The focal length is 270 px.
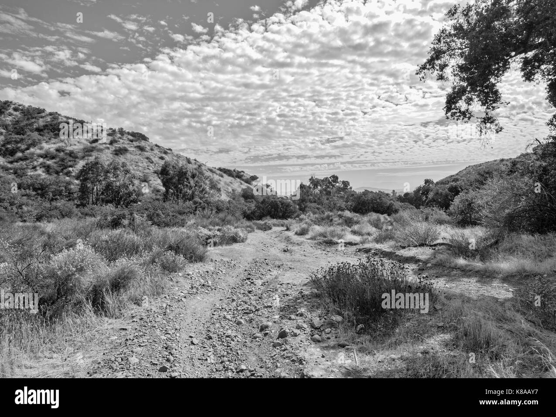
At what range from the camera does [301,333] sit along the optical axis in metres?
4.63

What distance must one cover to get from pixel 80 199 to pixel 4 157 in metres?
13.2

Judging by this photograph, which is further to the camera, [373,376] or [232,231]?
[232,231]

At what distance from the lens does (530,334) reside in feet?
13.0

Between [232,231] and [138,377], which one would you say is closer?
[138,377]

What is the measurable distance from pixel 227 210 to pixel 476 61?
72.4ft

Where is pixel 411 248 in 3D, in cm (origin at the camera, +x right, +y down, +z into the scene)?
(580, 176, 1178)

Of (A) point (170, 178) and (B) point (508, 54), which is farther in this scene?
(A) point (170, 178)

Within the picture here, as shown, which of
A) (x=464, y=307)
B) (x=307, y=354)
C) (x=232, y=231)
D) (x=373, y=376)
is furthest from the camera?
(x=232, y=231)

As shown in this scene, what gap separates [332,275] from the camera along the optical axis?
267 inches

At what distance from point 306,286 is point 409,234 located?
296 inches

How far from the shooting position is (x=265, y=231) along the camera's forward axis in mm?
23853

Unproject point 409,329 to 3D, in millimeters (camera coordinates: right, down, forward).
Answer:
(2116, 1946, 4368)

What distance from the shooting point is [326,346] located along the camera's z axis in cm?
418

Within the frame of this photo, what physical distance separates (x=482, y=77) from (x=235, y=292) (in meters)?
9.20

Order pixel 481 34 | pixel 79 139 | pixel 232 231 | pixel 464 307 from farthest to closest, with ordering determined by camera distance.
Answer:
pixel 79 139 > pixel 232 231 > pixel 481 34 > pixel 464 307

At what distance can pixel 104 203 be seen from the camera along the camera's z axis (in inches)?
1210

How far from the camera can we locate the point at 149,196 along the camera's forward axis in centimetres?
3721

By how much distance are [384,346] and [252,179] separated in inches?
2950

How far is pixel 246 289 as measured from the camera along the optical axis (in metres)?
7.41

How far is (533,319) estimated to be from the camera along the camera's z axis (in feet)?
14.4

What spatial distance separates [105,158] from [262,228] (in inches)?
1208

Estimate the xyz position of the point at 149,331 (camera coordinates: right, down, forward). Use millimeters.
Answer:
(-2162, 2077, 4538)
